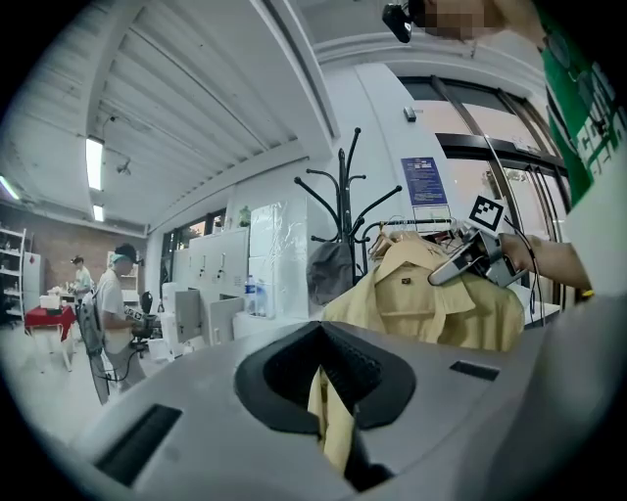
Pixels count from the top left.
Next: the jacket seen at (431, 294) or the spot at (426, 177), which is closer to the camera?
That would be the jacket seen at (431, 294).

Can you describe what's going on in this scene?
A wide fisheye view shows a bright indoor room where someone in green on the right is holding a gripper device next to a yellowish garment. Behind it are a black stand with curved arms, pale cabinets and tall windows. Two other people wearing caps are standing on the left side of the room.

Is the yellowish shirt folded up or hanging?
It is hanging on a wooden hanger.

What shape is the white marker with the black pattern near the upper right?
It is a square, tilted at an angle.

